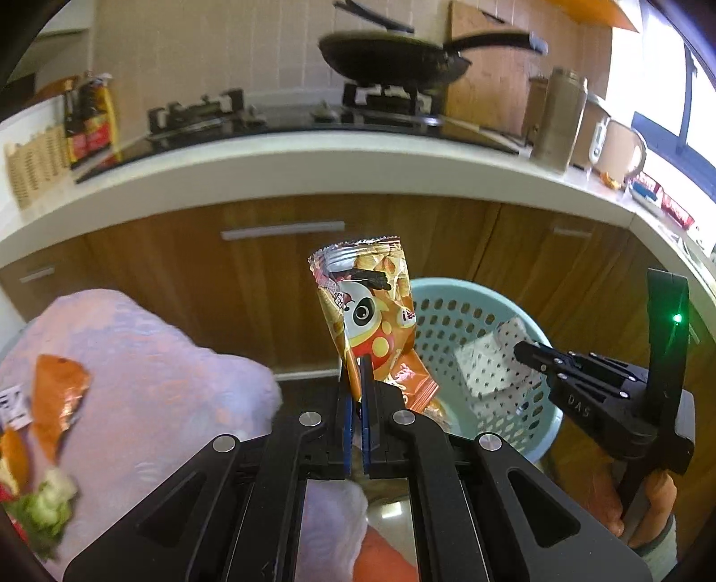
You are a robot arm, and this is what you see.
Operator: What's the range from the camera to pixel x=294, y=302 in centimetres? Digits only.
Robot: 39.5
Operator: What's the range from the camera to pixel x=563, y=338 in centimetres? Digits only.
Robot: 67.4
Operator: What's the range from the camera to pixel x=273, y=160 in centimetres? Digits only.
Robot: 23.4
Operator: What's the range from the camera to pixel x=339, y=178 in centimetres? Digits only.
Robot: 26.3
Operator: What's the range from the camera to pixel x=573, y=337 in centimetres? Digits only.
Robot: 64.1
